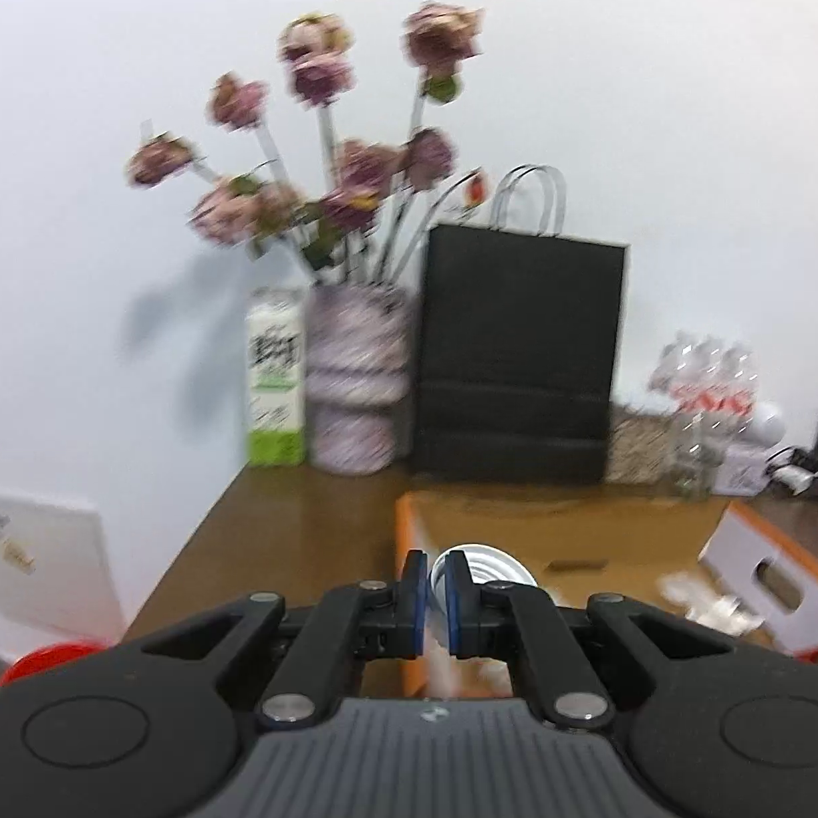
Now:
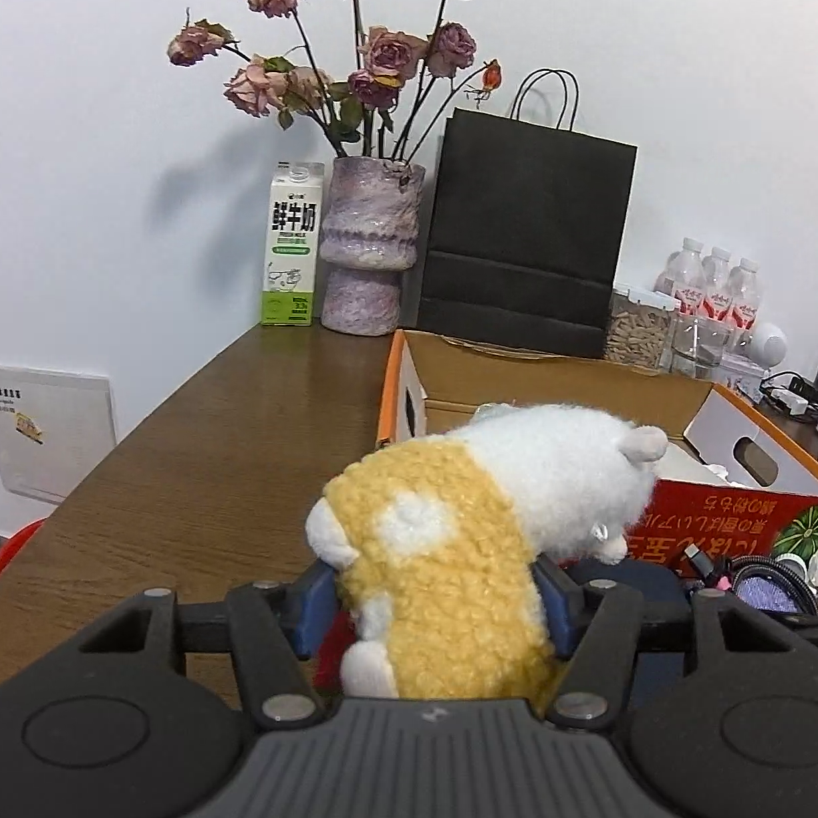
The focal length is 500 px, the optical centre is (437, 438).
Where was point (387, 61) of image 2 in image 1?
[362, 179]
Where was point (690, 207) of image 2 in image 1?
[680, 296]
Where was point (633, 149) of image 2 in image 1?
[622, 250]
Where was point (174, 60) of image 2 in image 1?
[137, 179]
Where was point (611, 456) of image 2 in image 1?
hidden
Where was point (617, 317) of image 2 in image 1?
[616, 430]
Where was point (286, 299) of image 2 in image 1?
[273, 438]
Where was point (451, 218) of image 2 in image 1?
[440, 344]
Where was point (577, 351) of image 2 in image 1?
[579, 471]
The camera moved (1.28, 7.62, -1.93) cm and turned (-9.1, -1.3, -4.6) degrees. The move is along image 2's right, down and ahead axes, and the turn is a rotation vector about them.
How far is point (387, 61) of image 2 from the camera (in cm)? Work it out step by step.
Match in image 1: (362, 179)
Lens distortion: too large to triangulate
Estimated depth ≈ 43.1 cm
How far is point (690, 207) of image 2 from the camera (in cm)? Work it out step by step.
Match in image 1: (680, 296)
Lens distortion: too large to triangulate
Estimated depth ≈ 68.5 cm
